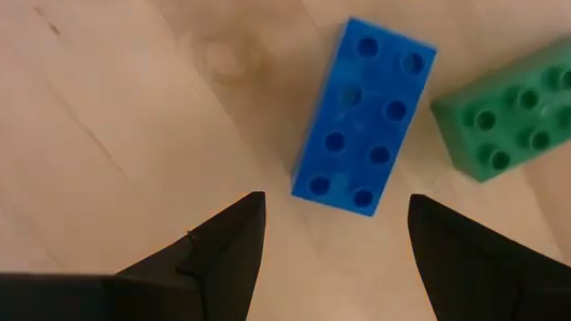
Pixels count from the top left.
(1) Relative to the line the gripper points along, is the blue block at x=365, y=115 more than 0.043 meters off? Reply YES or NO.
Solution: NO
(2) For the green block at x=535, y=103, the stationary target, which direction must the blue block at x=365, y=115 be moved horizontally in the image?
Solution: right
